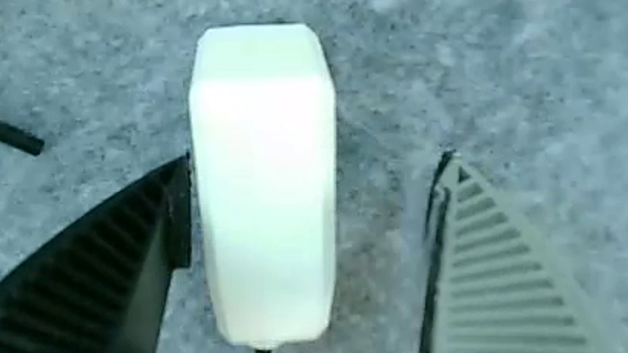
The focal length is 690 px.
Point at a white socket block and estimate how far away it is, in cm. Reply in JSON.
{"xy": [261, 105], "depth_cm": 10.1}
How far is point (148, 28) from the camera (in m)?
0.123
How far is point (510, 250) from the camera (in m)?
0.100
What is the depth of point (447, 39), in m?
0.122
